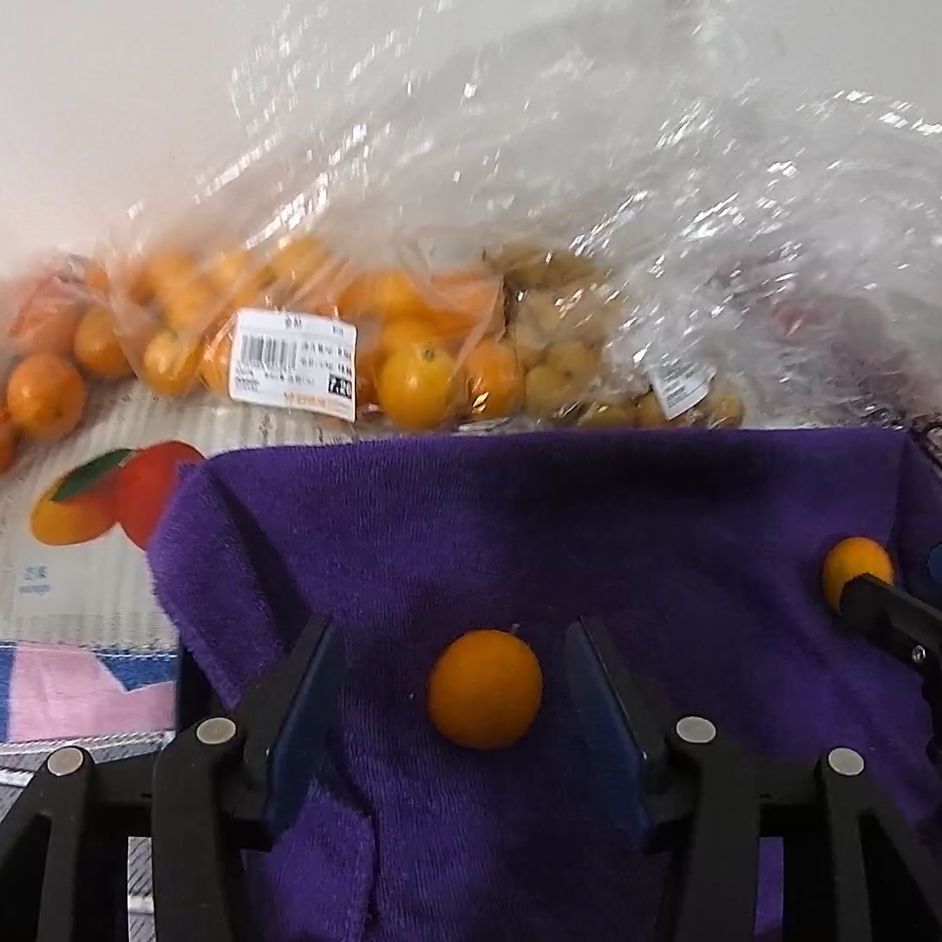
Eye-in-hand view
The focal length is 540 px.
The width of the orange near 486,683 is 3.2 centimeters.
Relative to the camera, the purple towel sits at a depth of 12.4 centimeters.
